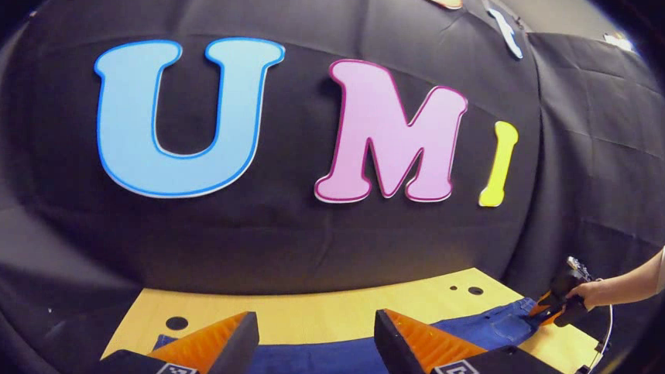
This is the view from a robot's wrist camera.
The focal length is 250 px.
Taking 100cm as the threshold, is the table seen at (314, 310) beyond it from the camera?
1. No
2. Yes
1. No
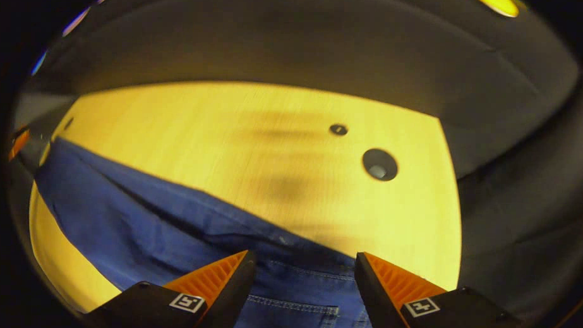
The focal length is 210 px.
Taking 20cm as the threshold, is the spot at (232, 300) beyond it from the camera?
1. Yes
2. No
2. No
